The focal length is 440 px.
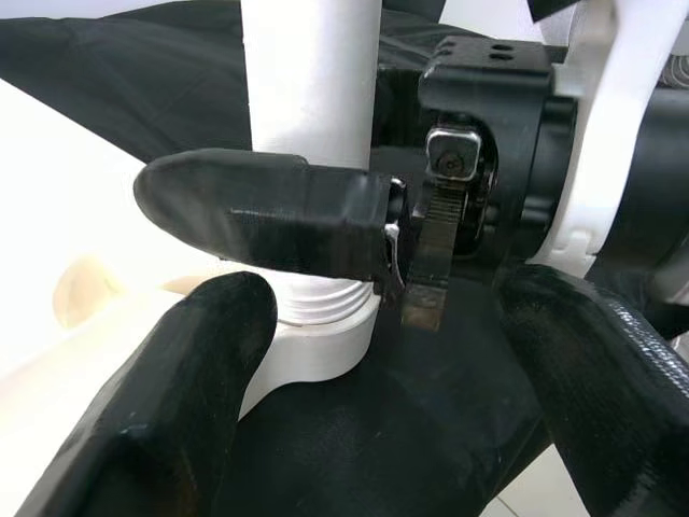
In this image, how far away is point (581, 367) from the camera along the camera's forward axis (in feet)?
0.227

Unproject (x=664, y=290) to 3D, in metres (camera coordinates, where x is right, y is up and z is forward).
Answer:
(0.081, -0.009, 0.113)

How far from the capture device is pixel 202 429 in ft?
0.207

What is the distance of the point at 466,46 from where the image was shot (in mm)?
112

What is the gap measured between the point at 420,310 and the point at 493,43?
0.073 meters

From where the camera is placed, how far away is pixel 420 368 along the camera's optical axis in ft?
0.713

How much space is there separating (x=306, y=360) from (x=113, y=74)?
40.0 centimetres

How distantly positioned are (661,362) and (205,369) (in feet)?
0.216

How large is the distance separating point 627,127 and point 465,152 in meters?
0.031

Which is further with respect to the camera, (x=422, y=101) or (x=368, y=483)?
(x=368, y=483)

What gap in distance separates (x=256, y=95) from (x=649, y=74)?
97 millimetres

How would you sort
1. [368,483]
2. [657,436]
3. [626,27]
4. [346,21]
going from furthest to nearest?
[368,483]
[346,21]
[626,27]
[657,436]

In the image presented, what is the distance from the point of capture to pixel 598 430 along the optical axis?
6.5 cm

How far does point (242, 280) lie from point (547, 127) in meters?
0.072

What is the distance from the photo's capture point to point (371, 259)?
92mm

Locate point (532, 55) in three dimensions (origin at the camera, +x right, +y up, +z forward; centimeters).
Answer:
(4.3, 4.8, 10.4)

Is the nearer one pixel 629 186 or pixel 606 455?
pixel 606 455

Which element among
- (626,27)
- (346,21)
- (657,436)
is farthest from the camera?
(346,21)

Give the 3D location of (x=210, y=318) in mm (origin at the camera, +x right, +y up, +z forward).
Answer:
(-24, -10, 74)

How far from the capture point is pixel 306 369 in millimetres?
190

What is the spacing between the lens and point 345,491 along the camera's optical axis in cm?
17.6

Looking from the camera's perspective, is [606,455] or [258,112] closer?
[606,455]

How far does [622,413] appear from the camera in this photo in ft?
0.199
